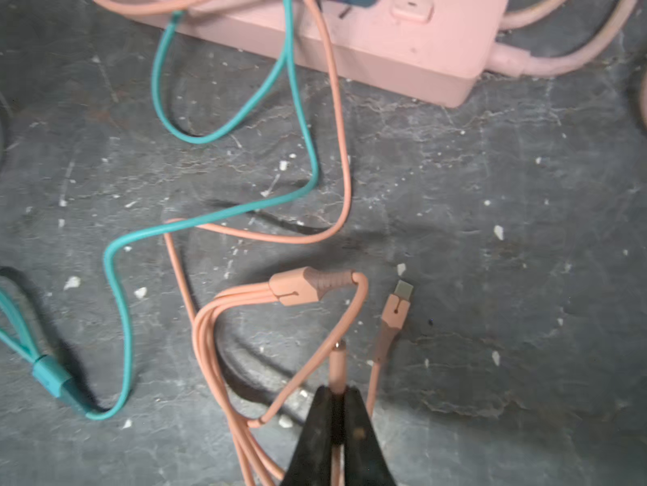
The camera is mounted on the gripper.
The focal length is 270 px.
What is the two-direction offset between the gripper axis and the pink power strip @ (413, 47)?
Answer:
Right 3.0 cm / up 10.6 cm.
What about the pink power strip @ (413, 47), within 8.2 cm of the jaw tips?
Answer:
No.
